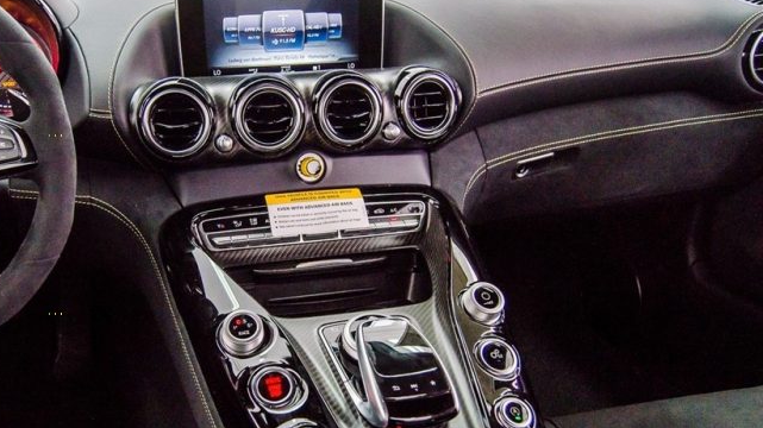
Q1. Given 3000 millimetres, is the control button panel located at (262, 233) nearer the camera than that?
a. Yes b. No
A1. a.

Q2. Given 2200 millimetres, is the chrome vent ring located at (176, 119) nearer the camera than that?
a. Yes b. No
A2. a.

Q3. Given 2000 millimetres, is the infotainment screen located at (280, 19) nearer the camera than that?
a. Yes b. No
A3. a.

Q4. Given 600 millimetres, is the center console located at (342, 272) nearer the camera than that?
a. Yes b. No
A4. b.

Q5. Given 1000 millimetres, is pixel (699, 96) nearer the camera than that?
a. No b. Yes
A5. a.

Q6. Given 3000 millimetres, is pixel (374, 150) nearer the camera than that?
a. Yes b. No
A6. a.

